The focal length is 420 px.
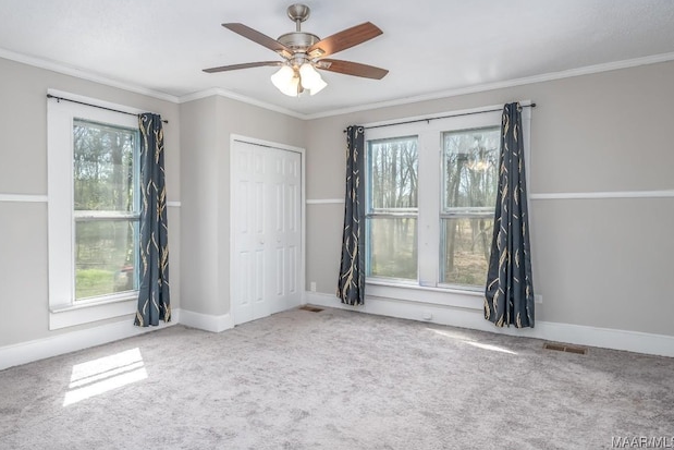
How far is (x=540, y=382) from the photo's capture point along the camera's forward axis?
10.0 feet

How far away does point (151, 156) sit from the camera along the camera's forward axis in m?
4.24

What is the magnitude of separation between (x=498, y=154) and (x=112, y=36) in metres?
3.58

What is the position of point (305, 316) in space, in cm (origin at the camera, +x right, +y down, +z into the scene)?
(-37, 108, 496)

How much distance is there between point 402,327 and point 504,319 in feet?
3.38

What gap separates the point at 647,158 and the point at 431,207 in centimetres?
195

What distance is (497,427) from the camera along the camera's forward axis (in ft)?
7.95

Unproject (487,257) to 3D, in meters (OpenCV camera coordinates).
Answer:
(1.57, 0.34, 4.41)

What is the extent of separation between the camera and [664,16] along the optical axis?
2806mm

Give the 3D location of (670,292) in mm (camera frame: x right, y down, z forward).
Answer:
(2775, 562, 3530)

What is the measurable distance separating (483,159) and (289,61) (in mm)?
2529

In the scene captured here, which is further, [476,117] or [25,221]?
[476,117]

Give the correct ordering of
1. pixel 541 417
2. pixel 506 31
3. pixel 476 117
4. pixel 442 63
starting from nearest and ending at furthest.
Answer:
1. pixel 541 417
2. pixel 506 31
3. pixel 442 63
4. pixel 476 117

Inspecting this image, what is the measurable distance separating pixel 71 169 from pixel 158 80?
115 centimetres

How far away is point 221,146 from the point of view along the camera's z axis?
14.4 feet

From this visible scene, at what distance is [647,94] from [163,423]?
445 centimetres

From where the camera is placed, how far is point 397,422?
2486 millimetres

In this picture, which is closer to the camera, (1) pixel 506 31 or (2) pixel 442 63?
(1) pixel 506 31

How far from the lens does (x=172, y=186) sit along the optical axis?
4.58 meters

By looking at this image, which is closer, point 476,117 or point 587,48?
point 587,48

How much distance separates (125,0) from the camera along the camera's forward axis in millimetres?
2528

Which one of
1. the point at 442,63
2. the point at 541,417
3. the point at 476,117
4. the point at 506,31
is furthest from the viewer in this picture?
the point at 476,117

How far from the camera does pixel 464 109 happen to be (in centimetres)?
444
